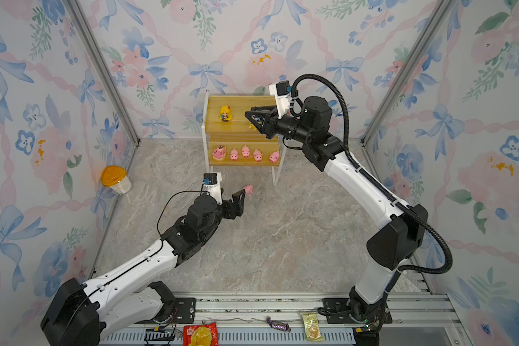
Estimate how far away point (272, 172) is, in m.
1.099
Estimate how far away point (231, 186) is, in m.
1.064
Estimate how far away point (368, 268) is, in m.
0.593
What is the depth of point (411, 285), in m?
0.812
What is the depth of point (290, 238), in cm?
91.2
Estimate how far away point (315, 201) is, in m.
1.015
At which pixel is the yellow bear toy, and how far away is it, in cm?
(225, 110), 78.7 cm
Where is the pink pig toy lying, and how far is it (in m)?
(258, 156), 0.928 m
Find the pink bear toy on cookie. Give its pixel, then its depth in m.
(219, 153), 0.924 m
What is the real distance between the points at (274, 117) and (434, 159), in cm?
63.8
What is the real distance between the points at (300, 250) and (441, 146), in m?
0.598
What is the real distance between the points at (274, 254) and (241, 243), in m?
0.126
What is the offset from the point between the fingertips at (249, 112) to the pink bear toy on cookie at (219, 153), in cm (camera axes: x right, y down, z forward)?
-10.5, 11.3, 21.6
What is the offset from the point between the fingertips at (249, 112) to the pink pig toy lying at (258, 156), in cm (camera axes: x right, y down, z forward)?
4.6, 12.2, 22.0
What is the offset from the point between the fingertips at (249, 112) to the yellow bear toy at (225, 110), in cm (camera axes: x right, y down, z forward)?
-7.2, -2.2, 7.9
